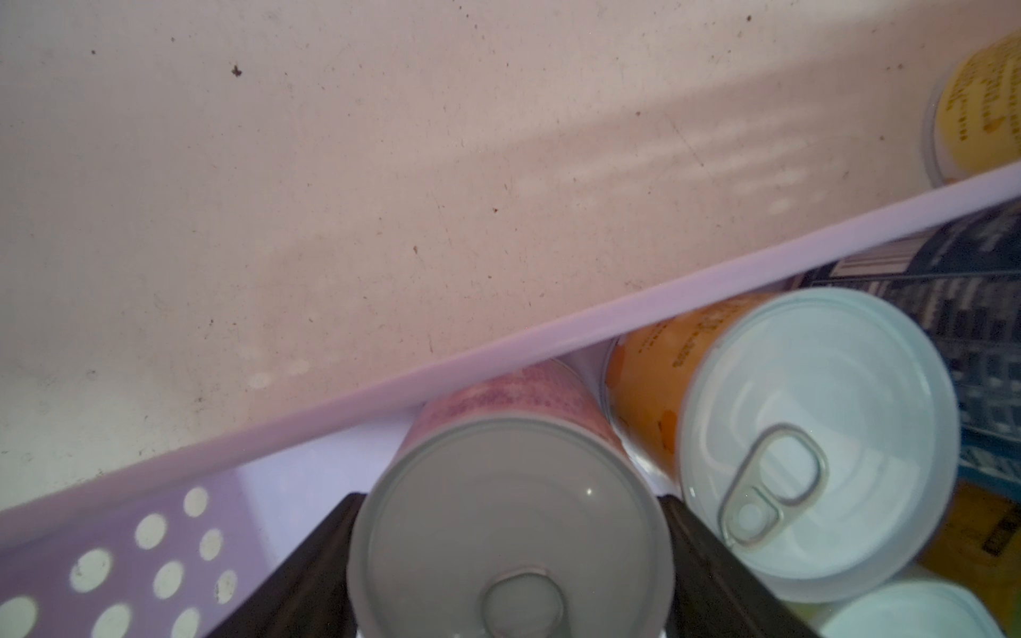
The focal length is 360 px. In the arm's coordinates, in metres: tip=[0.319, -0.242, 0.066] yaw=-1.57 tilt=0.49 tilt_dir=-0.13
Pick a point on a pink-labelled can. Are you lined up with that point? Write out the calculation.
Pink-labelled can: at (512, 537)
Going straight down, the gripper lands at: (512, 515)
Gap right in the picture ≈ -0.002 m
Gap up in the picture ≈ 0.011 m (measured in the arm's xy plane; from this camera angle, the point appears below the landing spot)
Picture right, in the arm's axes = (cos(yaw), sin(yaw)) = (cos(-1.57), sin(-1.57)) = (0.001, -1.000)
Picture up, in the arm's axes = (-sin(yaw), cos(yaw)) = (1.000, 0.001)
Move = gap right * picture right + gap up * picture up = -0.002 * (0.001, -1.000) + 0.011 * (1.000, 0.001) = (0.011, 0.002) m
Goal = tip + move = (0.319, -0.242) + (0.011, 0.002) = (0.330, -0.240) m
Distance to move = sqrt(0.011^2 + 0.002^2) = 0.011 m
Lined up (within 0.02 m)? 0.011 < 0.02, so yes
